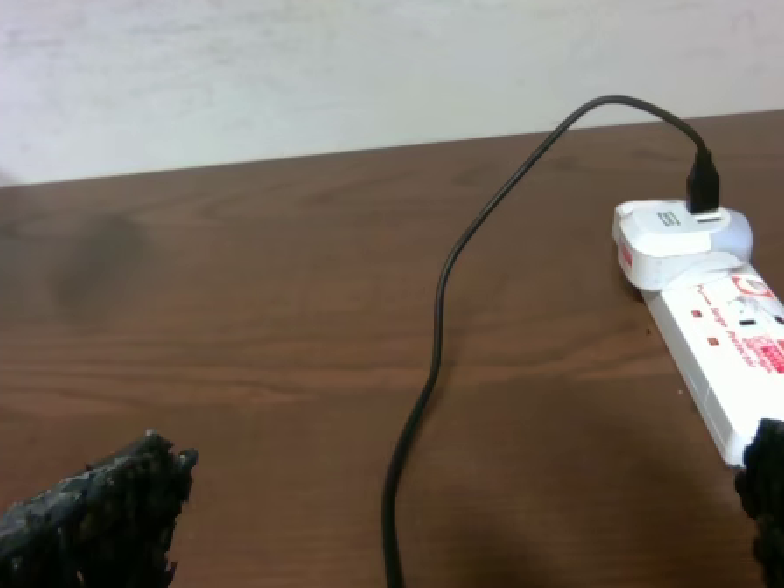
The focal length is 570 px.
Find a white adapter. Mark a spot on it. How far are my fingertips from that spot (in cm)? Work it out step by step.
Where the fingertips would meet: at (445, 486), depth ~ 9.5 cm
White adapter: at (760, 375), depth ~ 26.5 cm
Forward = object depth - fingertip depth = 26.5 - 9.5 = 17.0 cm
Right of the fingertips ~ 14.8 cm
Down from the fingertips ~ 1.1 cm
Distance = sqrt(forward**2 + right**2 + down**2) = sqrt(17.0**2 + 14.8**2 + 1.1**2) = 22.6 cm
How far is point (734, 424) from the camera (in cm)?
25.0
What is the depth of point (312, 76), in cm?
55.9
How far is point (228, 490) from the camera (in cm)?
27.5
